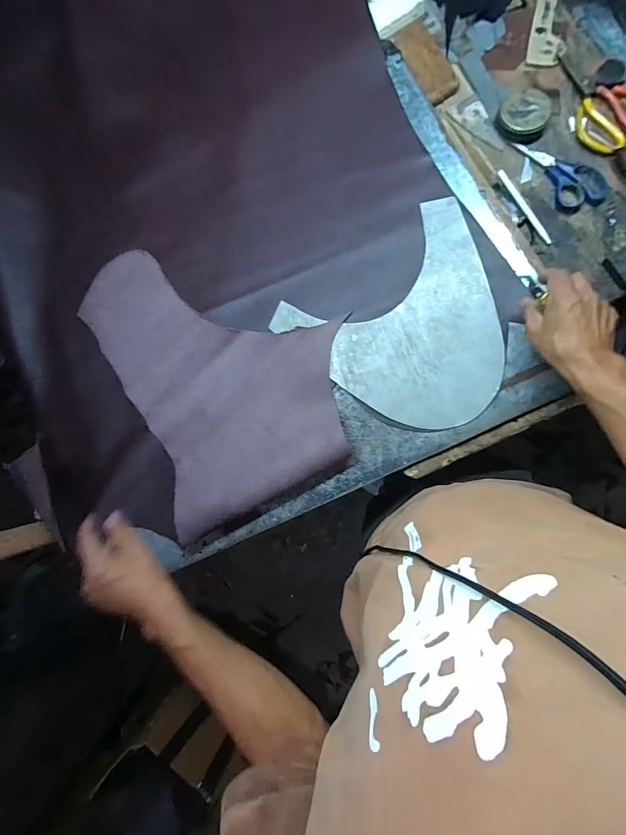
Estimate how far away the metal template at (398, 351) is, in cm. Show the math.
Opposite edges: (269, 329), (456, 201)
Real size across the line of sight ≈ 34.8 cm
Size in pixels = √((456 - 269)² + (329 - 201)²) = 227 px
Focal length ≈ 350 px
Depth = focal length · real size / size in pixels = 350 · 34.8 / 227 = 53.7 cm
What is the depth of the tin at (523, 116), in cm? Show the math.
Opposite edges: (495, 116), (551, 116)
Real size across the line of sight ≈ 8.8 cm
Size in pixels = 551 - 495 = 56 px
Depth = focal length · real size / size in pixels = 350 · 8.8 / 56 = 55.0 cm
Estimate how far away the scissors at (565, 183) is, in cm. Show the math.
Opposite edges: (510, 145), (601, 174)
Real size across the line of sight ≈ 15.0 cm
Size in pixels = √((601 - 510)² + (174 - 145)²) = 96 px
Depth = focal length · real size / size in pixels = 350 · 15.0 / 96 = 54.7 cm
